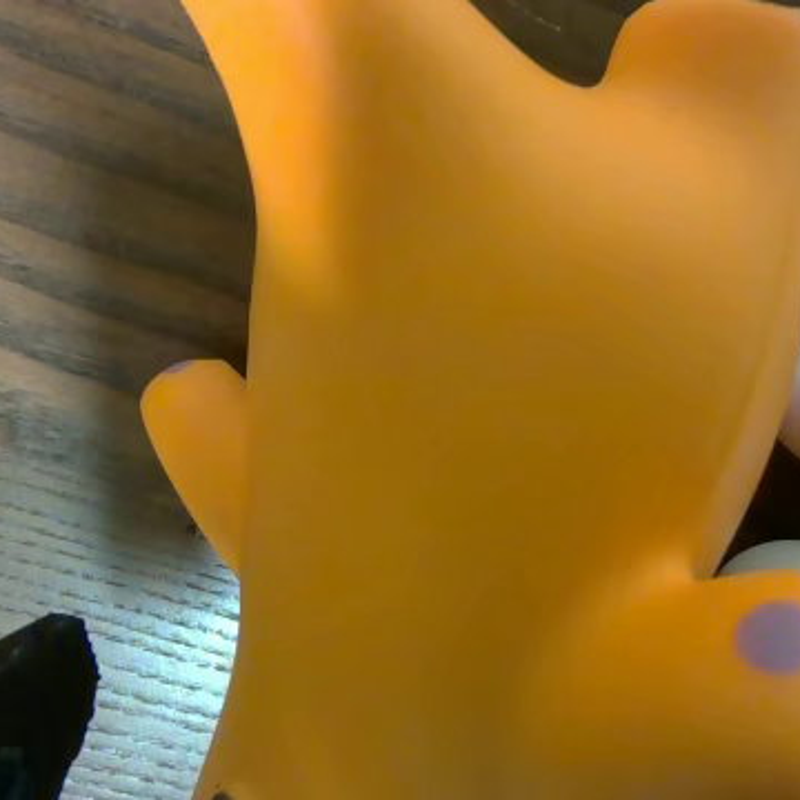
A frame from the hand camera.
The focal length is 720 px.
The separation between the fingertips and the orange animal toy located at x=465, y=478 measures 3.5 centimetres.
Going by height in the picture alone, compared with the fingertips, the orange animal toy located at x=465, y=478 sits higher.
